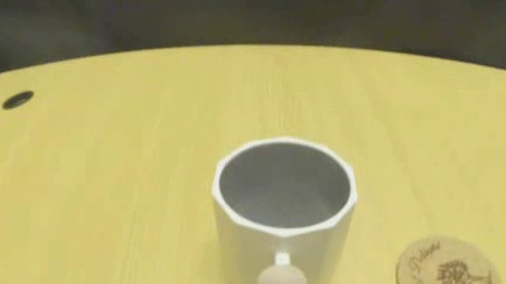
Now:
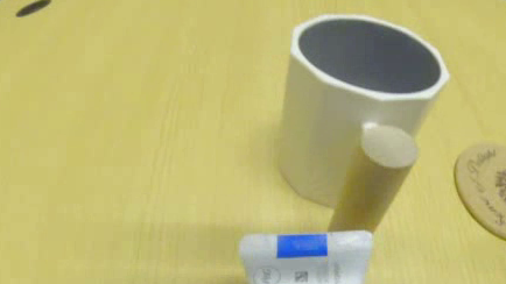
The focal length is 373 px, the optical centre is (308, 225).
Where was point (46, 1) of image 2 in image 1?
[29, 94]
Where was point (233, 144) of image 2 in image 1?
[188, 257]
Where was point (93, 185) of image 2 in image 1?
out of view
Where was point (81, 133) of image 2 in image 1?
[58, 243]
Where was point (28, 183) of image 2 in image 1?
out of view
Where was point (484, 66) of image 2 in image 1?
[436, 147]
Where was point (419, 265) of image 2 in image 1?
out of view
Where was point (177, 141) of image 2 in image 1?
[139, 254]
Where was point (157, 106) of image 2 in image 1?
[123, 219]
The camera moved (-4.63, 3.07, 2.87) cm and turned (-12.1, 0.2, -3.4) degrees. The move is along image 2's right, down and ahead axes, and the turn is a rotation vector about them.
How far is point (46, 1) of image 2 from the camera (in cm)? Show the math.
Match in image 1: (29, 94)
Lens distortion: too large to triangulate
Depth: about 38.9 cm
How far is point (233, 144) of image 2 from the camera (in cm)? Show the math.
Match in image 1: (188, 257)
Lens distortion: too large to triangulate
Depth: about 27.5 cm
